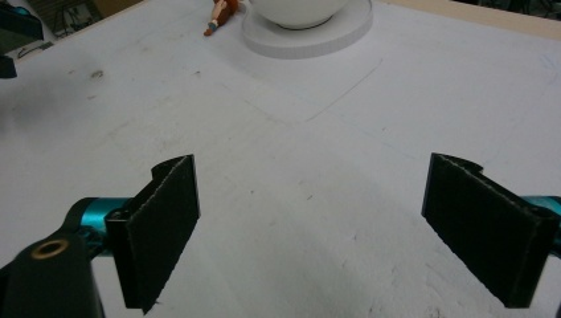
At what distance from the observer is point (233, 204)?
21.1cm

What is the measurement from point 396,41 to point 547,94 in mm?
143

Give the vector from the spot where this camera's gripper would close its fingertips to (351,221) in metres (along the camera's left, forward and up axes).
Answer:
(-0.038, 0.075, -0.035)

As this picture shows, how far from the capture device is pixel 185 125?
28.1 centimetres

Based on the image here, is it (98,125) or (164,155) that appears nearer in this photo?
(164,155)

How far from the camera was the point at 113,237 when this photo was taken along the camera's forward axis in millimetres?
65

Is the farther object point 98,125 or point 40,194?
point 98,125

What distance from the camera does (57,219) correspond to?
23.4 cm

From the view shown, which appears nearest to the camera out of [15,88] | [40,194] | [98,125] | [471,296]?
[471,296]

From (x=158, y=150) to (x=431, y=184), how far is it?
236mm

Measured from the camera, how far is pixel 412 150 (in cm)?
22.0

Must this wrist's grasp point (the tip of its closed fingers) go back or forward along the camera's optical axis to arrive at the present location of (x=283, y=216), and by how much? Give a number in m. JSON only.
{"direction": "forward", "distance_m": 0.085}

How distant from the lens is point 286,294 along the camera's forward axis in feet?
0.55

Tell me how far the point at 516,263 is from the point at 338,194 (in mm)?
136

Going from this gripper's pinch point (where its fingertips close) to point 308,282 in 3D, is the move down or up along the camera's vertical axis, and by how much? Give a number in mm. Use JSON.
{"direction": "down", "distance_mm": 66}

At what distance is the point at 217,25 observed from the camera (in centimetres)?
40.1

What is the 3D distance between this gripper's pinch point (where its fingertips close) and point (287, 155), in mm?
120

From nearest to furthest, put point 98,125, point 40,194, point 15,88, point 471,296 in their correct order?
point 471,296 < point 40,194 < point 98,125 < point 15,88

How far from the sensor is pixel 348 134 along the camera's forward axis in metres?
0.24

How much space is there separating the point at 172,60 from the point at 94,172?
0.595 feet

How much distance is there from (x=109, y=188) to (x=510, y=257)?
267 mm

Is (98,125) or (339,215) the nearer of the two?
(339,215)

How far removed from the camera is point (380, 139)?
230 mm

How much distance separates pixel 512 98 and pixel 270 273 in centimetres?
24.0

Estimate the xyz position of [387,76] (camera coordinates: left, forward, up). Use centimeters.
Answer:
(-10.4, 27.9, 8.0)

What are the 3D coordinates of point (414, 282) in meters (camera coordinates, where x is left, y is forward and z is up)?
(-0.076, 0.162, -0.070)

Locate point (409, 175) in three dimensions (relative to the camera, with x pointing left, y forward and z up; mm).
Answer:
(-93, 206, -12)
